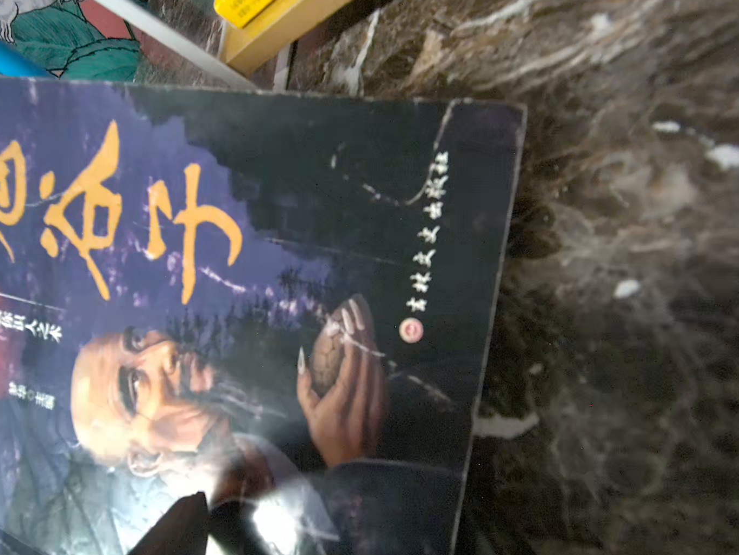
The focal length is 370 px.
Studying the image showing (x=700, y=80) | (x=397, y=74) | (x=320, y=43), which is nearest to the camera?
(x=700, y=80)

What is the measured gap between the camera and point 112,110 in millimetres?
105

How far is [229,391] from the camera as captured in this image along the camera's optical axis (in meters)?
0.090

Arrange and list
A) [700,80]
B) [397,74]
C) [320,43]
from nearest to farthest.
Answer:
1. [700,80]
2. [397,74]
3. [320,43]

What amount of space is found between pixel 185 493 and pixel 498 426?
86 mm

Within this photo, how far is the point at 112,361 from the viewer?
0.326 ft

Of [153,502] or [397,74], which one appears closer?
[153,502]

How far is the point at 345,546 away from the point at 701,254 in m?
0.095

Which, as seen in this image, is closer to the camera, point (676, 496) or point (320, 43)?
point (676, 496)

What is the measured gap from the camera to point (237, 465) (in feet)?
0.286

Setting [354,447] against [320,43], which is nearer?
[354,447]

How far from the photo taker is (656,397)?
8.2 cm

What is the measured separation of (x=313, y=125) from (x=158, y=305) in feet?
0.206

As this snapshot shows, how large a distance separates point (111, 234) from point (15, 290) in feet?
0.145

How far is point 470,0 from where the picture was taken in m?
0.134

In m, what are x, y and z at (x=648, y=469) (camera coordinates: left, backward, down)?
(-0.057, -0.080, 0.037)

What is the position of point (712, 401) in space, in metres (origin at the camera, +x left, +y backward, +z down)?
(-0.065, -0.077, 0.023)

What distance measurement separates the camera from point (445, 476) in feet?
0.256

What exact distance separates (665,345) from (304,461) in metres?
0.081

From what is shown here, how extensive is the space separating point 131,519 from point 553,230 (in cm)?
13.8

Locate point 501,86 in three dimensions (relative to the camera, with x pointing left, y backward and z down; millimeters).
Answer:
(-39, -120, -53)

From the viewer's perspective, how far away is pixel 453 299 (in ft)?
0.273

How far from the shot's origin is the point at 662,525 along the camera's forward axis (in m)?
0.077
